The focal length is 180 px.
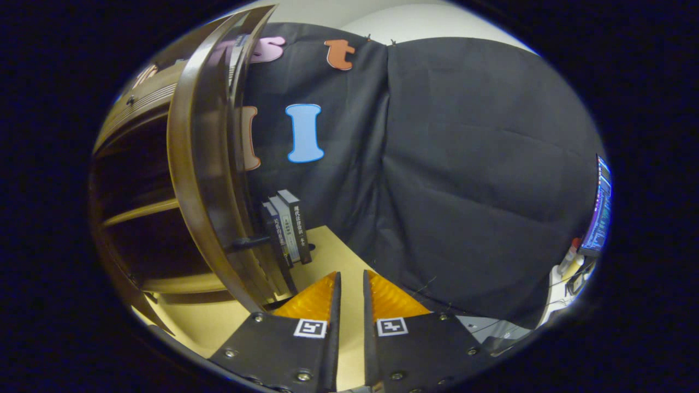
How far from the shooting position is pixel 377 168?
105.6 centimetres

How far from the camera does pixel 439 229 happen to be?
0.784m

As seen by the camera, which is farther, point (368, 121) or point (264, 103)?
point (368, 121)

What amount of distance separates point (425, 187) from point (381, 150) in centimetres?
38.4

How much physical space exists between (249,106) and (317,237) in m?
0.758

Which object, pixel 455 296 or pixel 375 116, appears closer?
pixel 455 296

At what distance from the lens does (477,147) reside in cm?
58.8

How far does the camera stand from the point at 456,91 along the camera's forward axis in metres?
0.578

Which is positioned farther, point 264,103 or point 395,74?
point 395,74

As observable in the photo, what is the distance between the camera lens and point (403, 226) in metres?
0.982

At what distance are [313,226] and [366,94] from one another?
0.946 m

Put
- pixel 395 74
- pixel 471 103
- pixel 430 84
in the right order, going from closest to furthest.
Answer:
pixel 471 103 < pixel 430 84 < pixel 395 74

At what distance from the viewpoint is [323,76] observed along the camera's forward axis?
721mm

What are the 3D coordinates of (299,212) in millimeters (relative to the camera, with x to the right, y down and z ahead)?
(-168, 44, 560)

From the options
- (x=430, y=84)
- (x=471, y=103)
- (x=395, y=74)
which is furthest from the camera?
(x=395, y=74)

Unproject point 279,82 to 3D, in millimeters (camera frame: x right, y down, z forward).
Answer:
(-342, -645, 607)

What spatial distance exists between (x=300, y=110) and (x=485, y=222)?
103.7 centimetres

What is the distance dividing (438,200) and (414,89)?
28.39 inches

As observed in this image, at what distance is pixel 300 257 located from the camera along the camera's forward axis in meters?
0.607

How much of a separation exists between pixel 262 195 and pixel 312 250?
0.363 m

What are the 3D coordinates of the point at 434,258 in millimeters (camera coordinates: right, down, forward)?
(448, 353, 814)

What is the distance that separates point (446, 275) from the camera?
757 mm

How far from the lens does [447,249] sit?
2.478 ft
